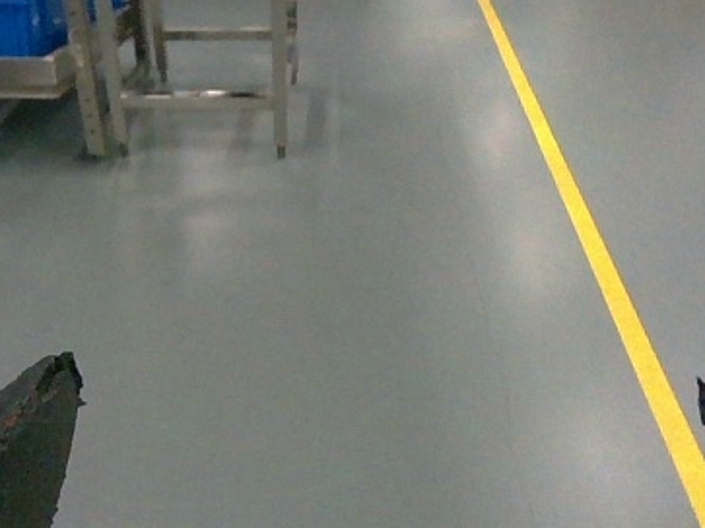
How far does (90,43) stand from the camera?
6.635 feet

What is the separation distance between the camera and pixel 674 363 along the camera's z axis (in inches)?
63.04

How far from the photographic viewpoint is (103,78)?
2.227 metres

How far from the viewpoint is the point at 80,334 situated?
1.602 m

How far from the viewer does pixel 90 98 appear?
2.094m

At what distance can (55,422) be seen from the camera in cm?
9.0

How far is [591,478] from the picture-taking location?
4.471 feet

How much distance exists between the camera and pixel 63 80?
1973 mm
